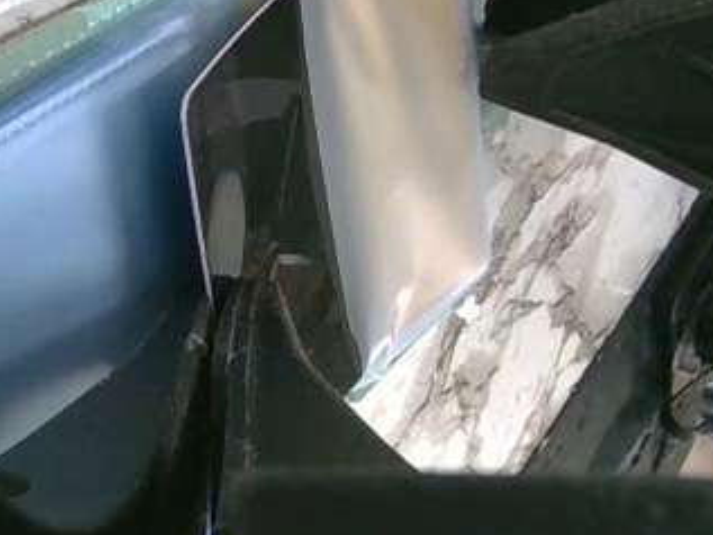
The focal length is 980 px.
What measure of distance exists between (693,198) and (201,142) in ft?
1.055

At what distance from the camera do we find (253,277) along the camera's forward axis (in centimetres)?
14.9

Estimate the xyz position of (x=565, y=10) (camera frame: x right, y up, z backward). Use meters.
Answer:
(0.044, 0.054, -0.206)

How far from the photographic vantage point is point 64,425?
88mm

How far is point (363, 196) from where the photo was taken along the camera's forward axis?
18.2cm

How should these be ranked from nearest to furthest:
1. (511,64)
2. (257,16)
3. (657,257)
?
(257,16) → (511,64) → (657,257)

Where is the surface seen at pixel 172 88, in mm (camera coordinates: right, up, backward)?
(-27, 26, -136)

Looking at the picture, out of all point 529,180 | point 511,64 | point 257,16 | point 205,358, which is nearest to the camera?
point 205,358

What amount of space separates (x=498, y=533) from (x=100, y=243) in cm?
10.5

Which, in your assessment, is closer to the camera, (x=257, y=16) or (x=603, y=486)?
(x=603, y=486)

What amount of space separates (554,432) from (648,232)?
0.093 m

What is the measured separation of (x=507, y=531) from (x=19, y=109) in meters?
0.097

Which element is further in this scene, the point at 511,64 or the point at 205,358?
the point at 511,64

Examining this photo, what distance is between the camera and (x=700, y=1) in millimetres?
172

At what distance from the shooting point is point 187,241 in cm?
14.6

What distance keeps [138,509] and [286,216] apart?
0.330 feet

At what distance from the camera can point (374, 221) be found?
0.187 meters

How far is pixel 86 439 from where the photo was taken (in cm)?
8.4

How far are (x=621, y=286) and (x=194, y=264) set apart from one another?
0.241 m

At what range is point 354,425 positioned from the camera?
0.295 ft

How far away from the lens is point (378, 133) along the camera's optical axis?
0.183m

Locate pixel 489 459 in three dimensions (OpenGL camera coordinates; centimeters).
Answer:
(3.6, -5.4, -28.5)
